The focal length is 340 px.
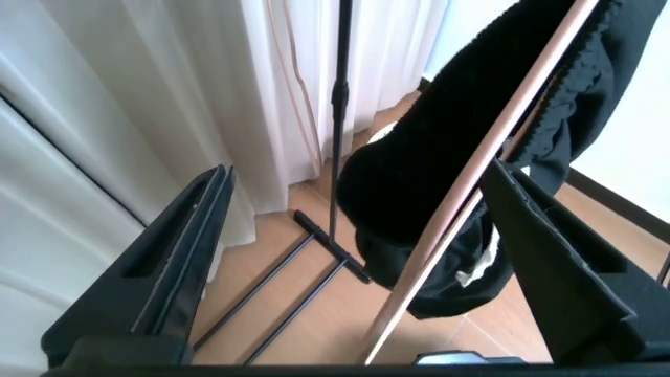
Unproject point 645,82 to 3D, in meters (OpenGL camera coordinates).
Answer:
(1.049, 0.358, -1.131)

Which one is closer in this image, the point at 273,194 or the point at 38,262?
the point at 38,262

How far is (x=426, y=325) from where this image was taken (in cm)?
118.6

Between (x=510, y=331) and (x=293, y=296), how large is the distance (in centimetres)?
76.5

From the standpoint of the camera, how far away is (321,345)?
3.699 feet

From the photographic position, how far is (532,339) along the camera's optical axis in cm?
116.0

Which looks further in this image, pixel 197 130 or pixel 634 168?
pixel 634 168

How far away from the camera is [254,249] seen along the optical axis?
1301 millimetres

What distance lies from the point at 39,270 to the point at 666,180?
76.73 inches

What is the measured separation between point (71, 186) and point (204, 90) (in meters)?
0.297

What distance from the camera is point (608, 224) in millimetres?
1418

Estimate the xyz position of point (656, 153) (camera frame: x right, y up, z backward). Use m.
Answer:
(1.202, 0.132, -1.249)

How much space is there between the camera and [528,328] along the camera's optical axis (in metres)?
1.181

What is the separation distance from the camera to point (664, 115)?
1159 millimetres

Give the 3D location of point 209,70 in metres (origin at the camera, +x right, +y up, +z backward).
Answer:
(-0.240, 0.233, -0.667)

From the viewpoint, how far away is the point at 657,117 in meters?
1.175

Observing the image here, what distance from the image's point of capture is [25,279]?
62.8 cm

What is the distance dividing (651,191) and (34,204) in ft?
6.373

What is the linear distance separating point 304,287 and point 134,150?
767 mm

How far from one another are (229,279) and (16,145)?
2.783 ft

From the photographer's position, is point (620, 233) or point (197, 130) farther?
point (620, 233)
